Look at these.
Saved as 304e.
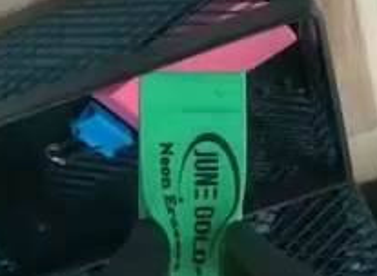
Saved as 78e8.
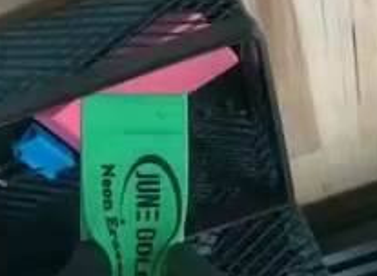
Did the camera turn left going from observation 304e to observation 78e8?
no
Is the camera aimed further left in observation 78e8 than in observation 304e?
no
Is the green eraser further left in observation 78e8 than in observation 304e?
yes
